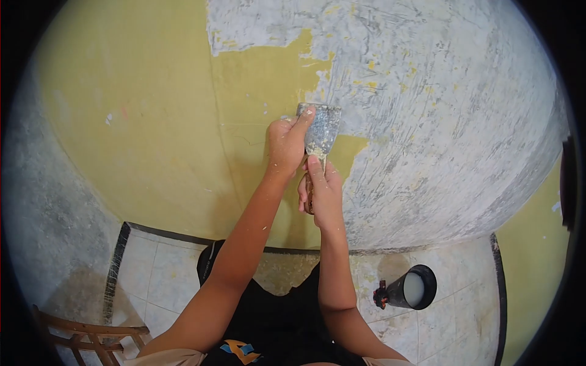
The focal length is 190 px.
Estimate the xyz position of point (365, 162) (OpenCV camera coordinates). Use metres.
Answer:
(0.179, -0.051, 0.413)

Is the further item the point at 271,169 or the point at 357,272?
the point at 357,272

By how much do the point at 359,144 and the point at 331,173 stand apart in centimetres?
11.2

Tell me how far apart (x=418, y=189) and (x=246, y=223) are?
1.641ft

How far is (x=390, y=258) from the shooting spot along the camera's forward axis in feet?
3.103

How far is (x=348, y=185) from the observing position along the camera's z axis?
48.4cm

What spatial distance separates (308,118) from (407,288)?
0.831 metres

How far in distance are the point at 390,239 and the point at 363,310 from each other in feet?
1.357

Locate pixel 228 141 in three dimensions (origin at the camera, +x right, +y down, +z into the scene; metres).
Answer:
(-0.131, -0.091, 0.384)

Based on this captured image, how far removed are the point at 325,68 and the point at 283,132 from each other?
13.0cm

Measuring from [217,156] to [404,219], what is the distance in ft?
2.230

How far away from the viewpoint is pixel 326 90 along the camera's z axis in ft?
0.936

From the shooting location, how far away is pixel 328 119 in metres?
0.313

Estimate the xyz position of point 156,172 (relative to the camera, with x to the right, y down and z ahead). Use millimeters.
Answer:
(-410, -35, 472)

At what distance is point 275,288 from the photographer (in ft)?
2.754

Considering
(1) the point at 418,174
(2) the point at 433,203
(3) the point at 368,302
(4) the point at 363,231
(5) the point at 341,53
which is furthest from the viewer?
(3) the point at 368,302

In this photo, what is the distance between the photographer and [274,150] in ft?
0.987

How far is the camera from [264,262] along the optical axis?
3.007 ft

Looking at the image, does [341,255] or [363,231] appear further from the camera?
[363,231]

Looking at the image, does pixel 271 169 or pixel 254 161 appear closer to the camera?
pixel 271 169

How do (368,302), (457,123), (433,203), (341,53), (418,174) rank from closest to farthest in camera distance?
(341,53) → (457,123) → (418,174) → (433,203) → (368,302)

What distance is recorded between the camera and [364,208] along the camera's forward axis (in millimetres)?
565

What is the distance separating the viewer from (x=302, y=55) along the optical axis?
24.0 cm
